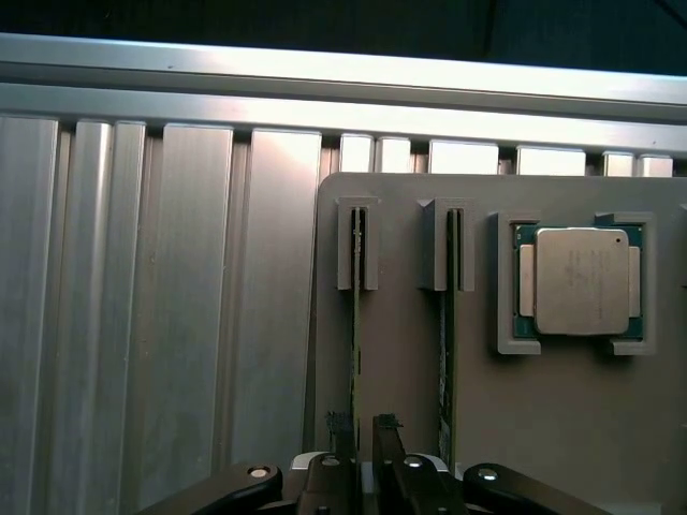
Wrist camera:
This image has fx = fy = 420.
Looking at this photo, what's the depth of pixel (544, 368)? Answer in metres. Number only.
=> 0.180
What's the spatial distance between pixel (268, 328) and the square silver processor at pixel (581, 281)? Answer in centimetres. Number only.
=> 13.1
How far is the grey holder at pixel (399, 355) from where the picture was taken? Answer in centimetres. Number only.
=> 18.0
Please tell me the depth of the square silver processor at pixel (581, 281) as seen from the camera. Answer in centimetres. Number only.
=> 16.7
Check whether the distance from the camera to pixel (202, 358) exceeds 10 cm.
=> yes
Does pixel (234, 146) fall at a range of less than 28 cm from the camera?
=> yes
